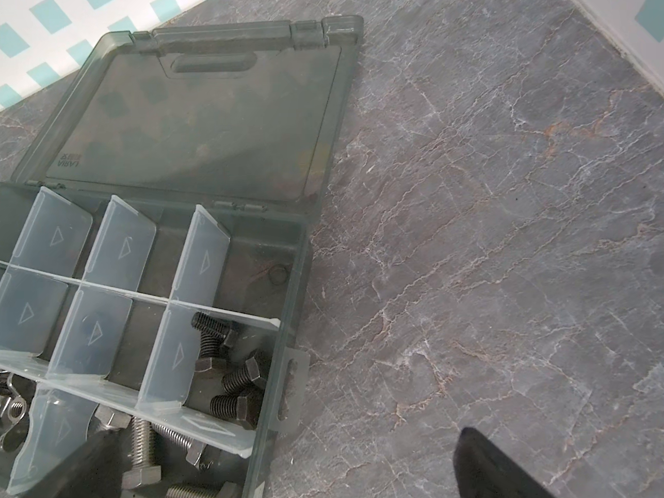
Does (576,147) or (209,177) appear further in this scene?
(209,177)

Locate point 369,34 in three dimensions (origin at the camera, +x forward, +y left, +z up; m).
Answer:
(0.330, -0.032, 0.185)

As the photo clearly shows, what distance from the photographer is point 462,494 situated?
0.310 feet

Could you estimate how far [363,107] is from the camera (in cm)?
30.4

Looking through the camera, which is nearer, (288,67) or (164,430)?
(164,430)

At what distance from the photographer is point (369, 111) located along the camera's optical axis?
302mm

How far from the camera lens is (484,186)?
0.875 ft

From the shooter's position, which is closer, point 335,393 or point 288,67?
point 335,393

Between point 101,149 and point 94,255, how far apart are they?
0.513ft

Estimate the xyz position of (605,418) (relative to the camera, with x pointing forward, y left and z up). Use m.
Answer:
(0.212, -0.149, -0.089)

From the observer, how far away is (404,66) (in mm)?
313

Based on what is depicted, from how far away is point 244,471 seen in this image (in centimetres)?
21.7

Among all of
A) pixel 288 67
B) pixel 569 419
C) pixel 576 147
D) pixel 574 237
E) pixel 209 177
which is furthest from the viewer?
pixel 288 67

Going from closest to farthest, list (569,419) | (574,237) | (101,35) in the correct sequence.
(569,419) < (574,237) < (101,35)

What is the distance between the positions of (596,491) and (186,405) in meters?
0.25

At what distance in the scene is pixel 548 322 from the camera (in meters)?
0.23

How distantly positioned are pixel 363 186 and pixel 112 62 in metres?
0.33

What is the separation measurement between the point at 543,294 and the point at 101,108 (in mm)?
431

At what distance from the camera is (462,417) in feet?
0.72

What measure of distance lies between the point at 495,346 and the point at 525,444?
0.05 m

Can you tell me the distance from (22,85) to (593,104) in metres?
0.61

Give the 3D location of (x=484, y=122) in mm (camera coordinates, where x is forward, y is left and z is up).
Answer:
(284, -114, 90)

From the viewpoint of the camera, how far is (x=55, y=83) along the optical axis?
0.38 m
